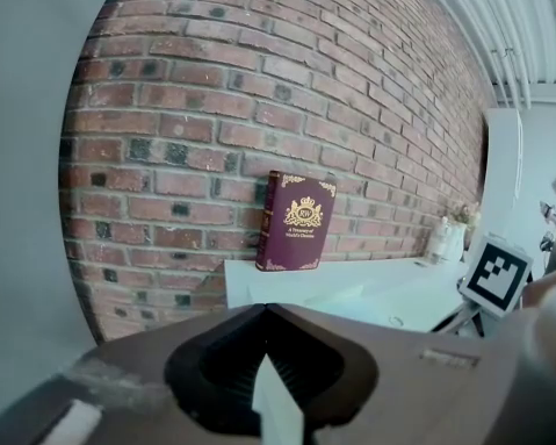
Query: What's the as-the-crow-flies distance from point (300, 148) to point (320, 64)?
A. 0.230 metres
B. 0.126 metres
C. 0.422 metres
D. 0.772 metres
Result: A.
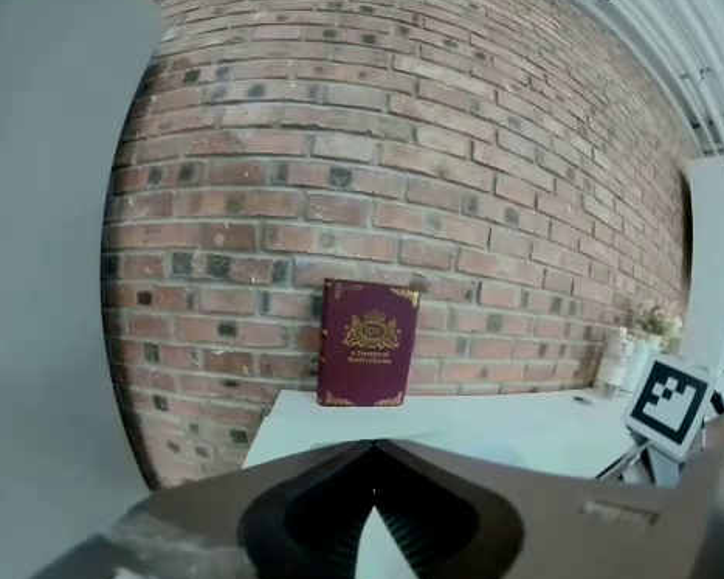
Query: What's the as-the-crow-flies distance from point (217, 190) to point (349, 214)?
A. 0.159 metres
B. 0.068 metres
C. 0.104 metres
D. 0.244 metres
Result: D.
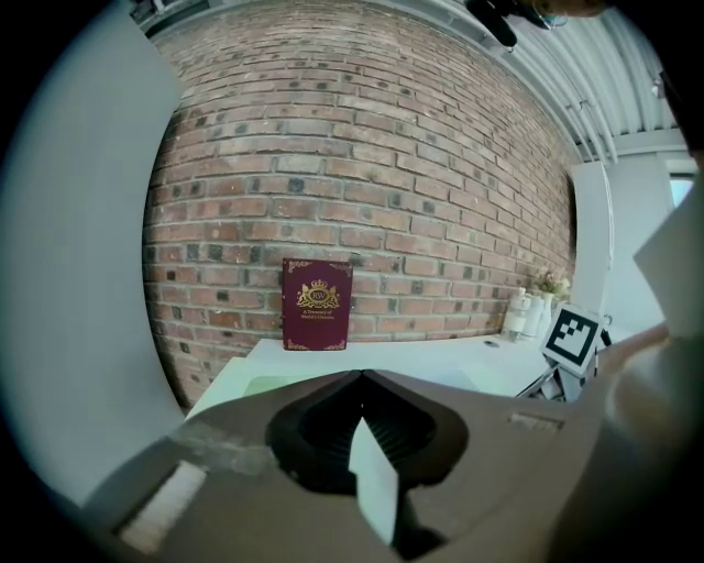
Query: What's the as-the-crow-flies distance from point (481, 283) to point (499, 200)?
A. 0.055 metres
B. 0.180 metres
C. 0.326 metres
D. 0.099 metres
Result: C.
